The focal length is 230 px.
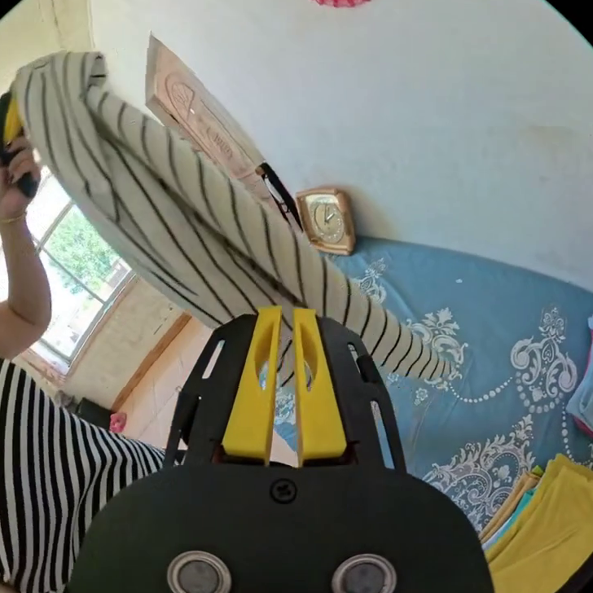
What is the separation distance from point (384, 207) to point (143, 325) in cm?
337.7

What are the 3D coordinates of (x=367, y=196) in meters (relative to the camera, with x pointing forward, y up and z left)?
(0.954, 0.450, -0.323)

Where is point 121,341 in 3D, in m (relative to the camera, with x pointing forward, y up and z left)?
(2.721, -0.628, 2.604)

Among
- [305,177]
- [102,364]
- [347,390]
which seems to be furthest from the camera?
[102,364]

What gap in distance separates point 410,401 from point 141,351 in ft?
11.983

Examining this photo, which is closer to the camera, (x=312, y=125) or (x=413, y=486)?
(x=413, y=486)

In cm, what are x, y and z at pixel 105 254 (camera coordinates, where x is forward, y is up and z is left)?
(247.3, 65.6, 265.5)

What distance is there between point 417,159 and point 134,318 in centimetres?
356.3

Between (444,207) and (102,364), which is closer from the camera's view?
(444,207)

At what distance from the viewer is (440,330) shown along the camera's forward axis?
645 mm

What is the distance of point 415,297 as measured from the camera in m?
0.777

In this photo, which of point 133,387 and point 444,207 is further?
point 133,387

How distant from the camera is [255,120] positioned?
0.983m

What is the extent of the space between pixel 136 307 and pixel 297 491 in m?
3.545

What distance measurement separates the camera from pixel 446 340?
2.007 feet

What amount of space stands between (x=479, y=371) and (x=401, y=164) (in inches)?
27.97

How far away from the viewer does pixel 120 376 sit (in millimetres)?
2809

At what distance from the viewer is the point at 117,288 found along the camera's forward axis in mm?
2659

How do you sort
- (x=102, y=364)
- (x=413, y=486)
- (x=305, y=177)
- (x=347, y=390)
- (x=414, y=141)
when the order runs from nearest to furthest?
(x=413, y=486), (x=347, y=390), (x=414, y=141), (x=305, y=177), (x=102, y=364)

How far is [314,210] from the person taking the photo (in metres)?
1.201

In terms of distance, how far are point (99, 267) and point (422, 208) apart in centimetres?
367.0

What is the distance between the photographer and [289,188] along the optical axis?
133.7cm

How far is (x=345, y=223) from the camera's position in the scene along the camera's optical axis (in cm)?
109.2
